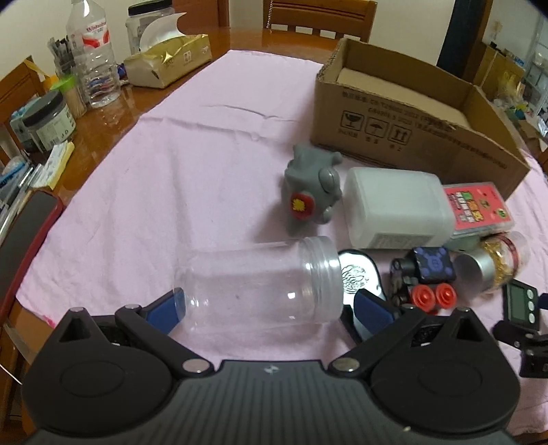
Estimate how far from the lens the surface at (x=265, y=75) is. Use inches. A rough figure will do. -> 14 inches.
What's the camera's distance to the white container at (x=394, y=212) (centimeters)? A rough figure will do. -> 16 centimeters.
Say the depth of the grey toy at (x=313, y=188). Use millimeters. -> 161 millimeters.
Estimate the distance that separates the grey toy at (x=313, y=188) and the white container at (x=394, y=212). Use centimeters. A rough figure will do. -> 6 centimeters.
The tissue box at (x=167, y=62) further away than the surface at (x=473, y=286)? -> Yes.
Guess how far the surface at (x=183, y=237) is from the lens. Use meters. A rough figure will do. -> 0.19 meters.
